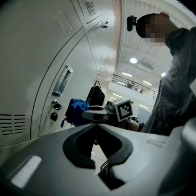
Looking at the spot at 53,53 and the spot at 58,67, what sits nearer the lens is the spot at 53,53.
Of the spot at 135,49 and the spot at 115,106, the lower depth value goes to the spot at 115,106.
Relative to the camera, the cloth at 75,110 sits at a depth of eighteen centimetres.
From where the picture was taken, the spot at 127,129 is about twenty-one centimetres away.
